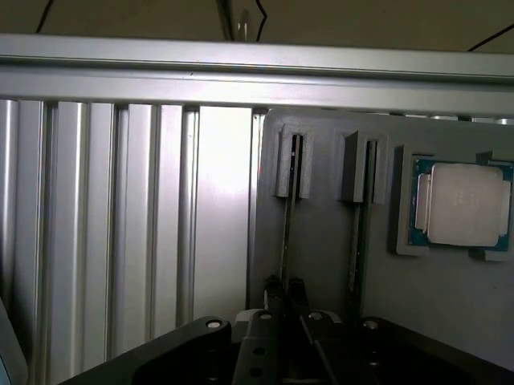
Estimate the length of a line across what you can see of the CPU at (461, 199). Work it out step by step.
Real size ≈ 4.3 cm
Opposite edges: (458, 246), (464, 163)
Apparent size = √((464 − 458)² + (246 − 163)²) = 83 px
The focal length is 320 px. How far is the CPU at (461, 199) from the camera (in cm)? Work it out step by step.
Depth = focal length × real size / apparent size = 320 × 4.3 / 83 = 16.6 cm
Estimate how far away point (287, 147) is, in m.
0.15
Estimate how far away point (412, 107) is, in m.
0.18
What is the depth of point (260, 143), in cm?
18.2
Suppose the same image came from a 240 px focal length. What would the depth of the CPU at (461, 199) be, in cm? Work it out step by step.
Depth = focal length × real size / apparent size = 240 × 4.3 / 83 = 12.4 cm
